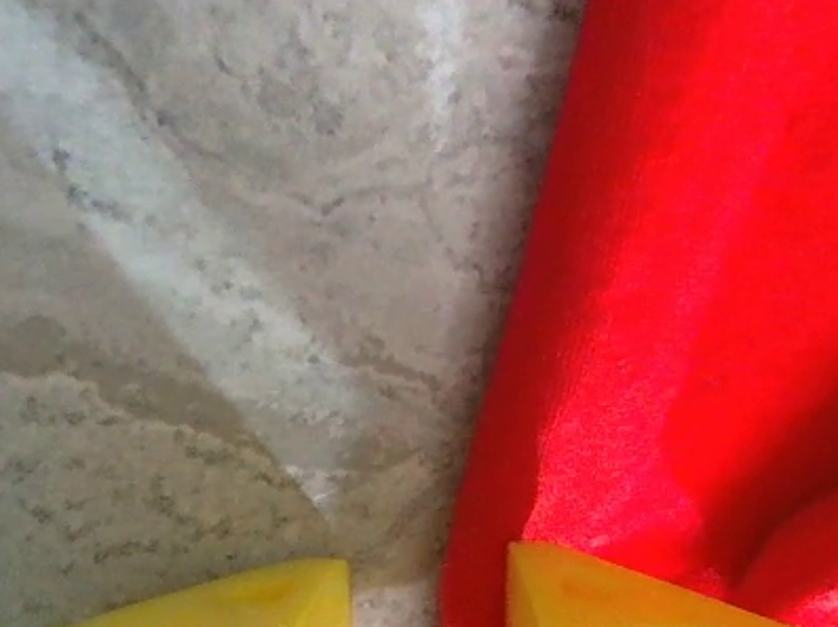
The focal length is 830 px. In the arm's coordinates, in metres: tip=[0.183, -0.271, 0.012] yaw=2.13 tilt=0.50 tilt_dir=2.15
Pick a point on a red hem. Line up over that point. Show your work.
Red hem: at (777, 191)
Where the gripper would land: (418, 586)
Error right in the image ~ 0.041 m
Error up in the image ~ 0.041 m
Image right, in the arm's axes = (cos(yaw), sin(yaw)) = (cos(2.13), sin(2.13)) = (-0.531, 0.848)
Image up, in the arm's axes = (-sin(yaw), cos(yaw)) = (-0.848, -0.531)
Move = error right * image right + error up * image up = 0.041 * (-0.531, 0.848) + 0.041 * (-0.848, -0.531) = (-0.057, 0.013) m
New position = tip + move = (0.183, -0.271) + (-0.057, 0.013) = (0.126, -0.258) m
Distance to move = sqrt((-0.057)**2 + 0.013**2) = 0.058 m
Already lined up (within 0.02 m)? 0.058 >= 0.02, so no
